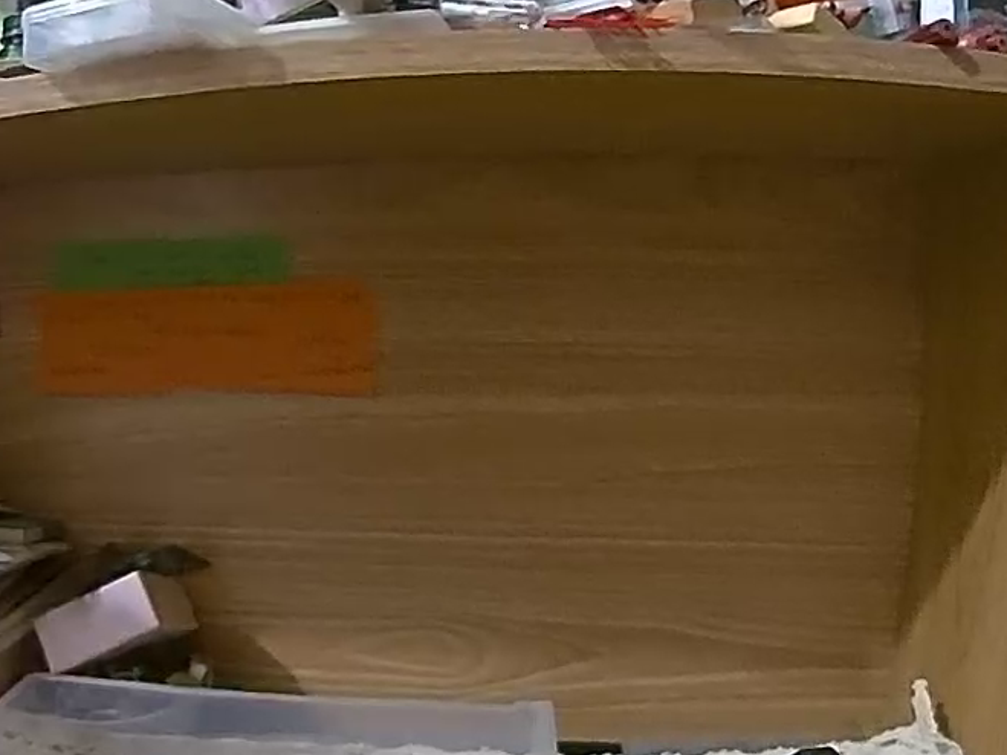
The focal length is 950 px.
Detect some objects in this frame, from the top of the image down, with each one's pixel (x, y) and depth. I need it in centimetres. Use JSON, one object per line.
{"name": "orange sticky note", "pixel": [310, 336], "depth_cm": 52.5}
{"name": "small white box", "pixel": [136, 609], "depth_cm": 49.9}

